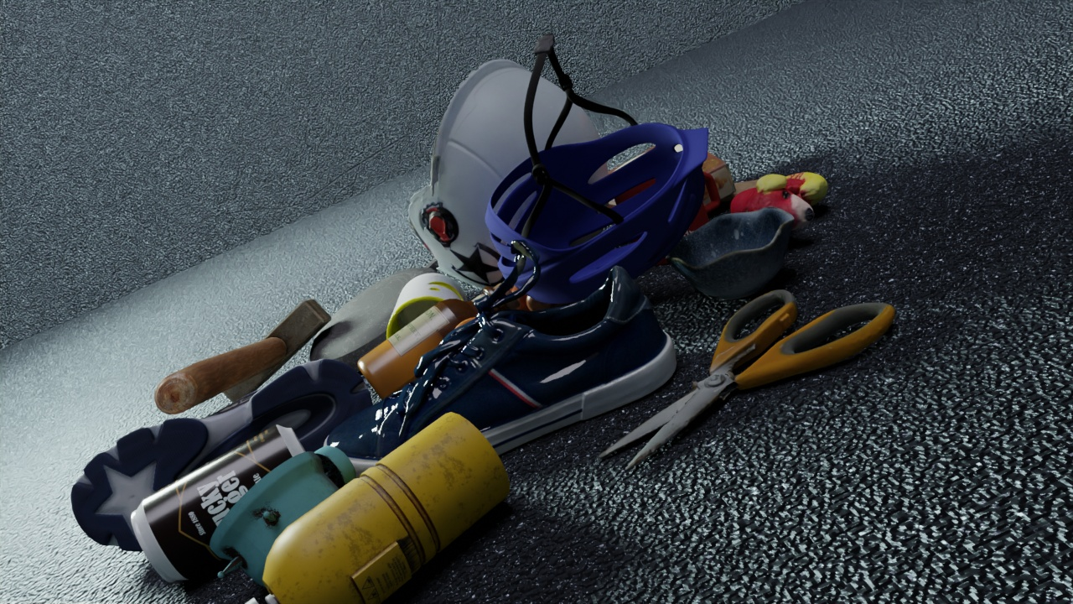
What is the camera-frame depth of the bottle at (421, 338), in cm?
72.3
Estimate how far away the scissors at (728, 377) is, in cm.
54.8
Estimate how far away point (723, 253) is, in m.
0.646
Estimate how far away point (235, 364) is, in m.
0.800
